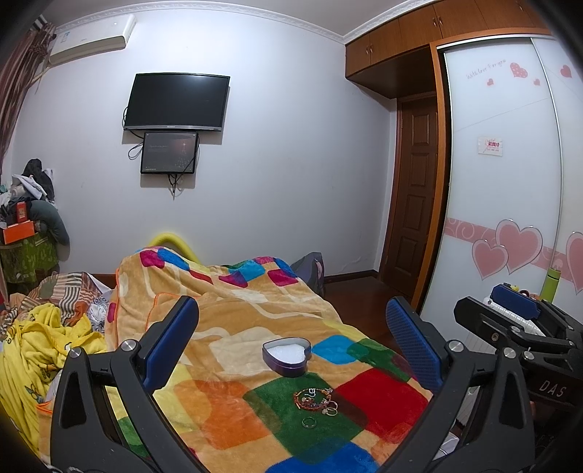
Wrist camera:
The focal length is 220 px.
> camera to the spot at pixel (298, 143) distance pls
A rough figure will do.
The spot at pixel (298, 143) sits about 1.7 m away.
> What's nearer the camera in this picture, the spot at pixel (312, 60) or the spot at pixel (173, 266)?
The spot at pixel (173, 266) sits closer.
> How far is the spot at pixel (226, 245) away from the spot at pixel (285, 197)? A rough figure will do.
Looks like 0.6 m.
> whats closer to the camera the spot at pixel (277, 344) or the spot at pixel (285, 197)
The spot at pixel (277, 344), I think.
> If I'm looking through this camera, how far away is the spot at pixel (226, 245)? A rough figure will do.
1.6 m, roughly.
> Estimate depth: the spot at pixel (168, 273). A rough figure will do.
Around 0.7 m.
